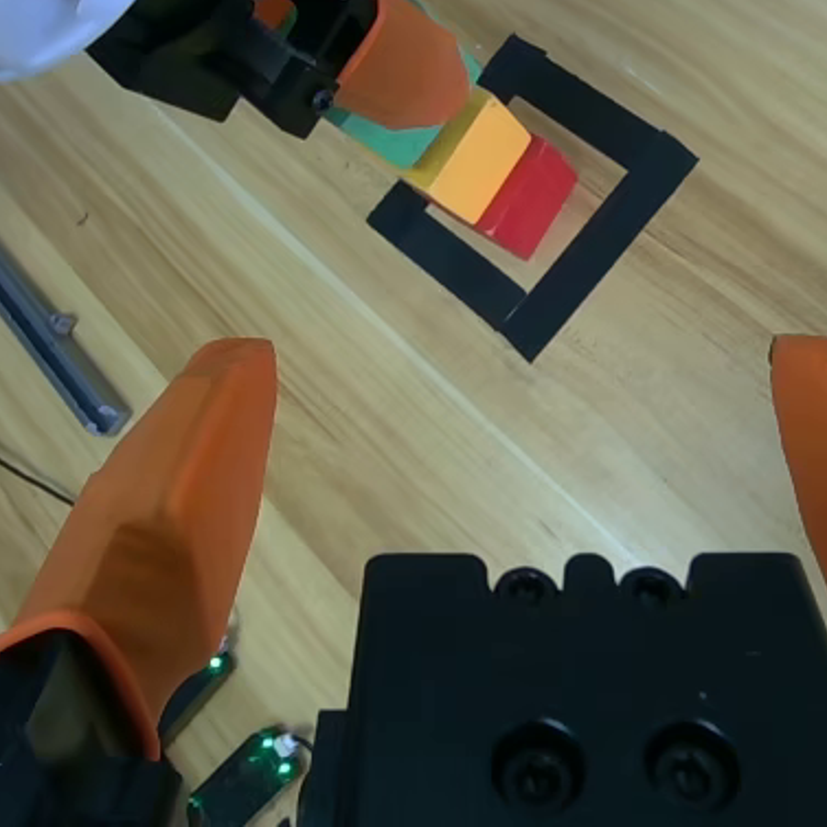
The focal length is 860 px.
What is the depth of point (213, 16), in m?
0.171
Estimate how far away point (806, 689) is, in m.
0.070
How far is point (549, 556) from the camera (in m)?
0.321
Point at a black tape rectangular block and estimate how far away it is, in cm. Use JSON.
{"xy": [635, 224], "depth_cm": 33.4}
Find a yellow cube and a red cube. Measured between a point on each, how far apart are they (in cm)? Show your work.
Yellow cube: at (477, 156), depth: about 28.6 cm
Red cube: at (536, 191), depth: about 32.2 cm
Offset in the image plane: about 2.2 cm
Depth offset = 32.2 - 28.6 = 3.6 cm
Straight-line distance = sqrt(offset in the image plane^2 + depth offset^2) = sqrt(2.2^2 + 3.6^2) = 4.2 cm
